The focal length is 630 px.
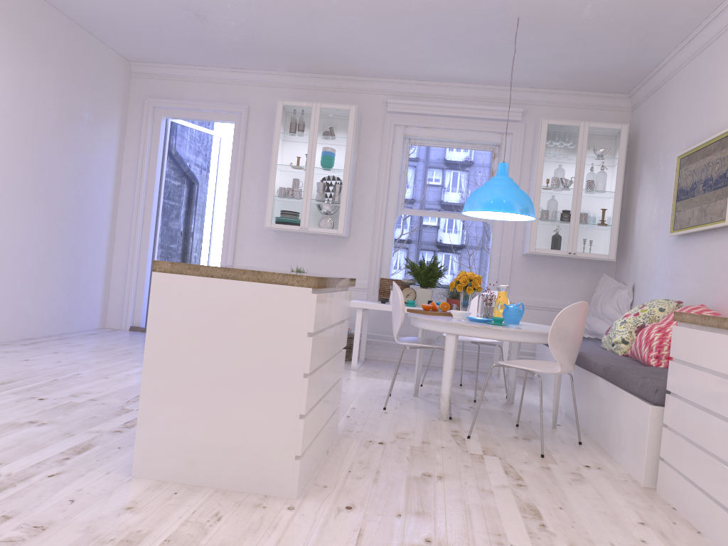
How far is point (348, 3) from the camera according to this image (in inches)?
191

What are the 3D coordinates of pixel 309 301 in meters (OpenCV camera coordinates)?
(-0.21, 0.11, 2.38)

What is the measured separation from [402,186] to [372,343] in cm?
171

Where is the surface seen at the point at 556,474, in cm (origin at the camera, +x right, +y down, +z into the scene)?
(93, 97, 305)

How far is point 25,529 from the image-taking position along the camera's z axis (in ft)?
6.25

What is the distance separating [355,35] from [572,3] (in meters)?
1.87

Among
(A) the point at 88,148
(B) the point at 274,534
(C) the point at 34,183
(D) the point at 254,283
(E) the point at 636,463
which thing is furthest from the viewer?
(A) the point at 88,148

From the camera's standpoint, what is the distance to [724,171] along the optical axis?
400 centimetres

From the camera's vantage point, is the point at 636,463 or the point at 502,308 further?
the point at 502,308

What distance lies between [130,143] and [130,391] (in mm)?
3882

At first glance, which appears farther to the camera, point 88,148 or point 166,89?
point 166,89

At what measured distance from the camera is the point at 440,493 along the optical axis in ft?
8.56

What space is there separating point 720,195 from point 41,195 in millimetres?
5383

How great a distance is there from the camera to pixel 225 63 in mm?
6630

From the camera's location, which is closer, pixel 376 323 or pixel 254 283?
pixel 254 283

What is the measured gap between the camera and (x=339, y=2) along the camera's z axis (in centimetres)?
485

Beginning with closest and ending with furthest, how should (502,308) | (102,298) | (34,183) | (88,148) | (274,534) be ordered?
(274,534), (502,308), (34,183), (88,148), (102,298)

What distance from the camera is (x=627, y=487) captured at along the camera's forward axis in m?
2.95

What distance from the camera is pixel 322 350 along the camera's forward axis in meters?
2.63

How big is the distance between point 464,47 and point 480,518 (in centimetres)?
430

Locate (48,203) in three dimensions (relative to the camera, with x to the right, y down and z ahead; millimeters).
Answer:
(-2862, -629, 5723)

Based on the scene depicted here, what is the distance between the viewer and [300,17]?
5.21m

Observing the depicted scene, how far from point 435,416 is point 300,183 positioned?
3098 mm
